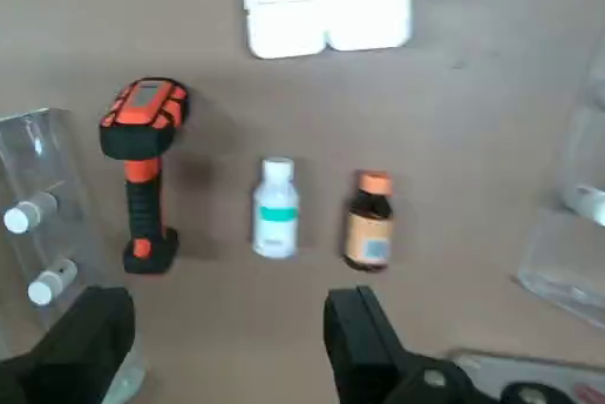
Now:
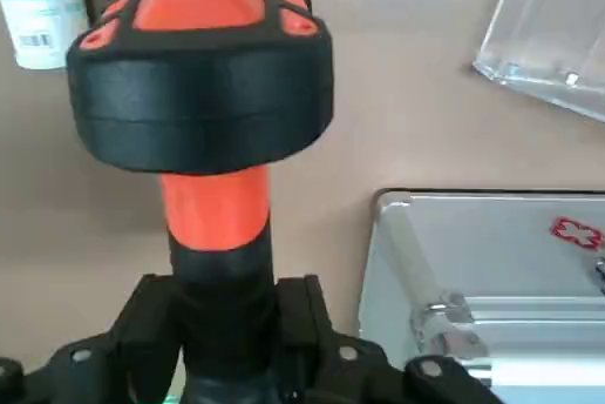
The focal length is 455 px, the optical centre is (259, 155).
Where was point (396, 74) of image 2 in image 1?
[467, 278]
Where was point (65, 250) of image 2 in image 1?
[230, 366]
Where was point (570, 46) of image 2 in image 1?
[575, 274]
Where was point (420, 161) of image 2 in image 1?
[480, 334]
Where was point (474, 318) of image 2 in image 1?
out of view
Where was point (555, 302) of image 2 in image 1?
out of view
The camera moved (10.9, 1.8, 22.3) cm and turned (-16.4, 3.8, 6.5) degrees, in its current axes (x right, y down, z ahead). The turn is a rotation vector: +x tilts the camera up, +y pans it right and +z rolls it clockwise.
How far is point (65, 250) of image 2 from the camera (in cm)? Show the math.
In image 1: (230, 366)
Lens distortion: small
Without the rotation = (230, 366) rotated by (16.4, -3.8, -6.5) degrees = (218, 227)
Parallax in x = 218 − 65 = 153 px
Pixels from centre = 218 − 259 = -41 px
Depth = (focal length × move right − pixels from centre × move ahead) / parallax = (455 × 10.9 − (-41) × 22.3) / 153 = (4959.5 − (-914.3)) / 153 = 5873.8 / 153 = 38.4 cm
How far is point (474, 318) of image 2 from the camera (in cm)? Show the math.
In image 1: out of view, so can't triangulate
Estimated depth ≈ 23.8 cm
